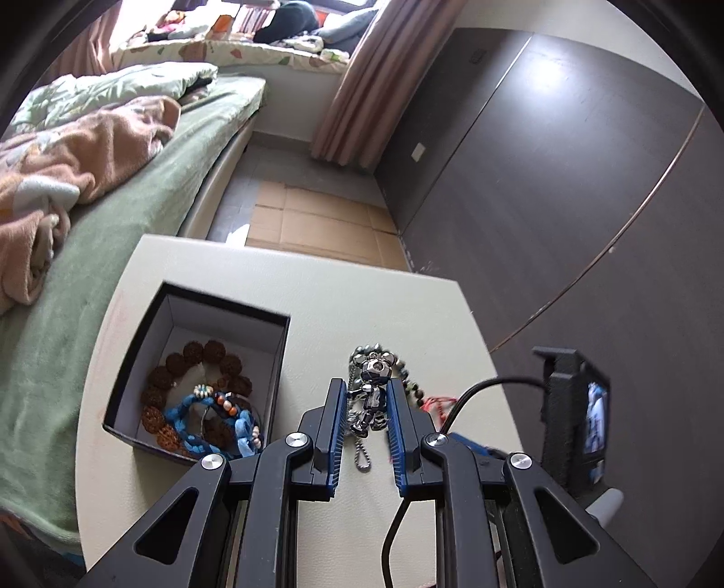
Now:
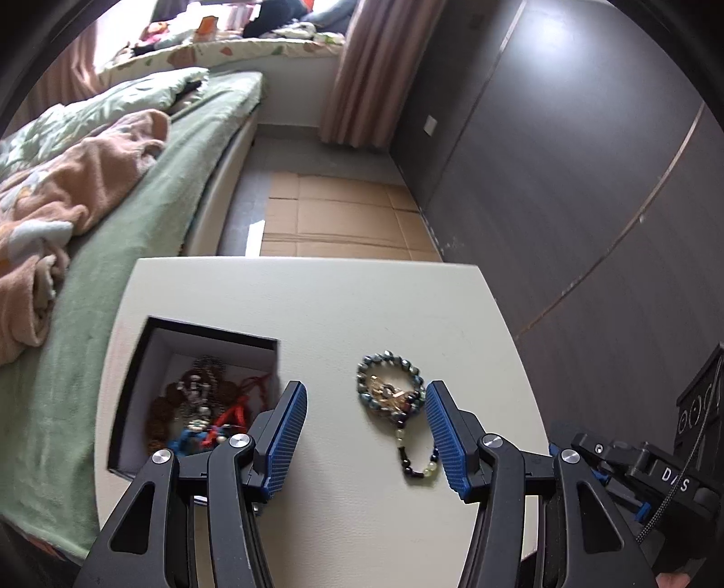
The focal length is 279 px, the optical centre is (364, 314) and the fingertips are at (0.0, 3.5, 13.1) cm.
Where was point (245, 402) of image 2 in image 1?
[249, 374]
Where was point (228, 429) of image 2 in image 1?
[232, 397]
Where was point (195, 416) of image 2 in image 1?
[199, 384]
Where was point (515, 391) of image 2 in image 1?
[493, 400]
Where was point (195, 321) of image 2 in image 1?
[208, 291]
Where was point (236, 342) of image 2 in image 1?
[247, 315]
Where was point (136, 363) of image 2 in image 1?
[145, 324]
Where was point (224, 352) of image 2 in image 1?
[226, 328]
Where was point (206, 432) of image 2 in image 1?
[211, 398]
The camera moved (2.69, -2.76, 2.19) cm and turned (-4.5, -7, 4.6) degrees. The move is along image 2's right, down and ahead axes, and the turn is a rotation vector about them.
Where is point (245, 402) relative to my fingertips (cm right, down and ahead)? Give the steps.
Match in image 1: (249, 374)
Lens distortion: too large to triangulate
Estimated depth: about 17.7 cm
Right of the camera: about -8.4 cm
Down from the camera: about 6.2 cm
Offset = (right, down, depth) - fingertips = (-8.4, 6.2, 17.7) - (0.0, 3.5, 13.1) = (-8.4, 2.7, 4.6) cm
Would closing now pinch that exact spot? no
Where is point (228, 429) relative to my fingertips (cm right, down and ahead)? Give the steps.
Match in image 1: (232, 397)
Lens distortion: too large to triangulate
Estimated depth: about 15.5 cm
Right of the camera: about -8.8 cm
Down from the camera: about 7.4 cm
Offset = (right, down, depth) - fingertips = (-8.8, 7.4, 15.5) - (0.0, 3.5, 13.1) = (-8.8, 3.9, 2.4) cm
Would closing now pinch that exact spot? no
